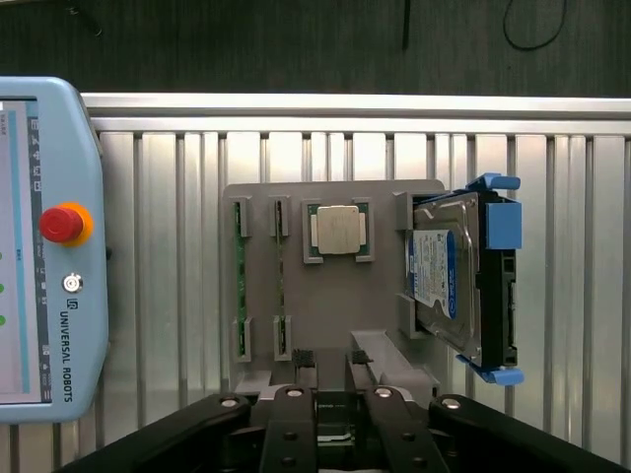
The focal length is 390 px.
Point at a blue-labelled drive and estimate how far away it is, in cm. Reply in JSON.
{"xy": [450, 282], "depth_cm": 25.8}
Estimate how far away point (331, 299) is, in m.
0.365
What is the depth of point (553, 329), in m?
0.383
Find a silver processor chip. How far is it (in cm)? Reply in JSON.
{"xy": [338, 231], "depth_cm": 35.1}
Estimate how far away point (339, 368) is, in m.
0.363
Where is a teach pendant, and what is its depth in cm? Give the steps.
Location: (49, 247)
Edges: (54, 78), (54, 422)
Size in the image = 422 − 78 = 344 px
Real size ≈ 29.3 cm
Distance from the camera = focal length × real size ÷ size in the image = 390 × 29.3 ÷ 344 = 33.2 cm
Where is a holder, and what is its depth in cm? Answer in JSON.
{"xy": [334, 305], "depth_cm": 36.6}
